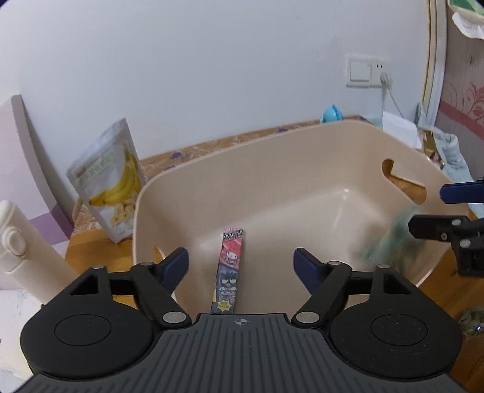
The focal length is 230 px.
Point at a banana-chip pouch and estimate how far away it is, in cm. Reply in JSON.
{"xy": [106, 178], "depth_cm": 26.5}
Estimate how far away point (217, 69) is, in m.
0.410
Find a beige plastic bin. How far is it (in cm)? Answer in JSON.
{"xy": [273, 151], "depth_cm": 25.9}
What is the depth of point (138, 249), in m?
0.154
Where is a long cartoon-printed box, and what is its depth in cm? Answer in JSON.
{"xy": [228, 268], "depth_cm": 23.6}
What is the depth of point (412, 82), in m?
0.511
